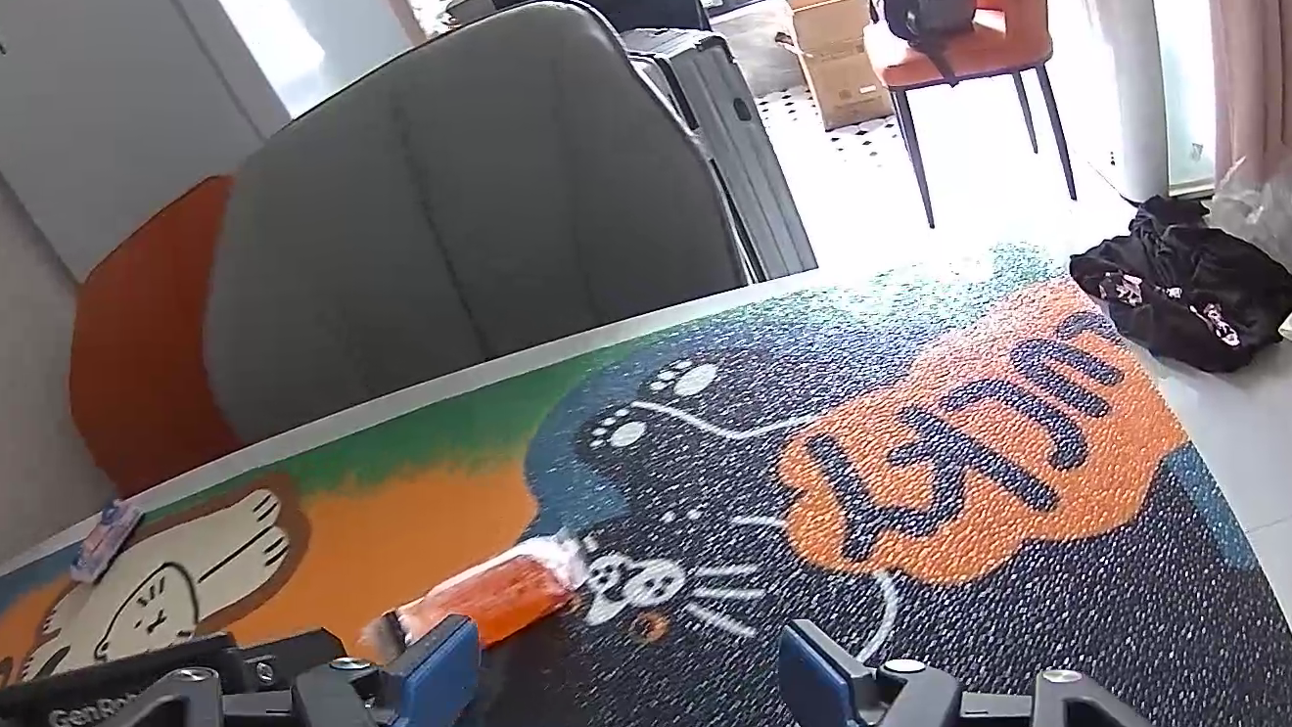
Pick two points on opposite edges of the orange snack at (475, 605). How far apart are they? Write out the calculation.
Real size ~ 2.8 cm
Edge pixels: (459, 572), (494, 643)
Size in the image = sqrt((494 - 459)**2 + (643 - 572)**2) = 79 px
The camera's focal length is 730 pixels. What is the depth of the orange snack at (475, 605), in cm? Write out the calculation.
Distance from the camera = focal length * real size / size in the image = 730 * 2.8 / 79 = 25.9 cm
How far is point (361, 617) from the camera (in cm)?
29.9
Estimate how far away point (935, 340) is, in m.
0.276
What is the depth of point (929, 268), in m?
0.310
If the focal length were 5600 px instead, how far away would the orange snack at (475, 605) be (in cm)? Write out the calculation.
Distance from the camera = focal length * real size / size in the image = 5600 * 2.8 / 79 = 198.5 cm
